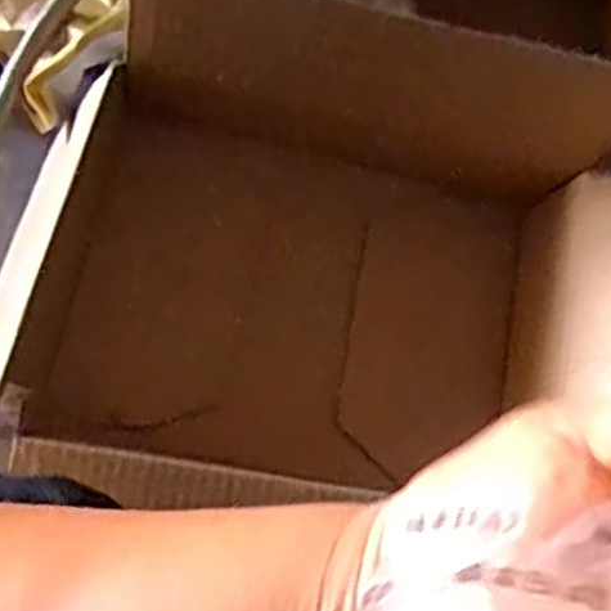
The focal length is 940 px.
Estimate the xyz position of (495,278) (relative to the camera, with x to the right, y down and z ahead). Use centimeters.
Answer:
(13.1, -1.9, 64.2)

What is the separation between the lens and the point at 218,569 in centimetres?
24.4

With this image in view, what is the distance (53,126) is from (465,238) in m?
0.275

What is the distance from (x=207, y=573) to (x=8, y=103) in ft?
1.408

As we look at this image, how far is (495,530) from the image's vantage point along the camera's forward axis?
0.187m

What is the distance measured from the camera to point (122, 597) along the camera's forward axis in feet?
0.795

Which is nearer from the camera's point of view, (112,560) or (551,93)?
(112,560)

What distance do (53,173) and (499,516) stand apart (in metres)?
0.467

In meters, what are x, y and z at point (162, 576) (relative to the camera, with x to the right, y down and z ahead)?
(-0.036, 0.068, 0.245)

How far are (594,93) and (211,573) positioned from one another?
0.436 m

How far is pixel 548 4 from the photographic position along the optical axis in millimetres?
734

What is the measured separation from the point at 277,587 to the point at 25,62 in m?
0.428

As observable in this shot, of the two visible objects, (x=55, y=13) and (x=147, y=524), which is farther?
(x=55, y=13)

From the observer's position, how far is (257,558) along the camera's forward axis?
0.243 m

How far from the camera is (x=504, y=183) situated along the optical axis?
0.607 meters

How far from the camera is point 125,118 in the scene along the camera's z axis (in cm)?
50.8

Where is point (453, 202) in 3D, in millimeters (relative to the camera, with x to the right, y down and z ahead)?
(97, -67, 610)

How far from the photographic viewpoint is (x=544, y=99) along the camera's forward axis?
1.896ft

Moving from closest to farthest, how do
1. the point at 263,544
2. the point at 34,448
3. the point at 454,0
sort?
1. the point at 263,544
2. the point at 34,448
3. the point at 454,0

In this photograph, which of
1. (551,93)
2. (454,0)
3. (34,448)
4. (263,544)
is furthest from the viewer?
(454,0)

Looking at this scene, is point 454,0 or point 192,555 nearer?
point 192,555

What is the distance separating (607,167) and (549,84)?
0.069 meters

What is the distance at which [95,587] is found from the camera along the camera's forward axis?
244 mm
